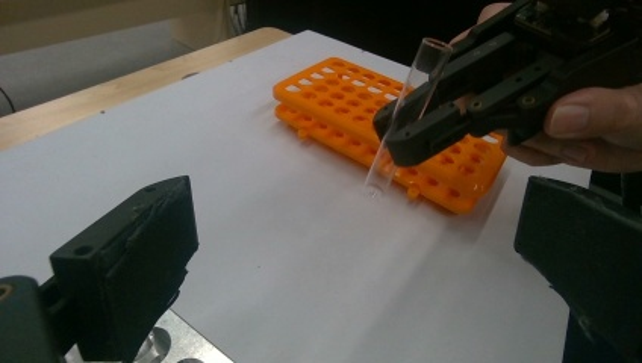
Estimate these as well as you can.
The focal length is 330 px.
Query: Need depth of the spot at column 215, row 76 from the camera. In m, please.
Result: It's about 0.466 m away.
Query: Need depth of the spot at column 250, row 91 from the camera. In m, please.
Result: It's about 0.445 m away.
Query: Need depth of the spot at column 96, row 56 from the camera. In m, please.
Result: It's about 1.830 m away.
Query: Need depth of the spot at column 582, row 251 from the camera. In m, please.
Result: It's about 0.073 m away.
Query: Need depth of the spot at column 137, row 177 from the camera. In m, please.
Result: It's about 0.315 m away.
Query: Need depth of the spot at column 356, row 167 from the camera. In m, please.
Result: It's about 0.353 m away.
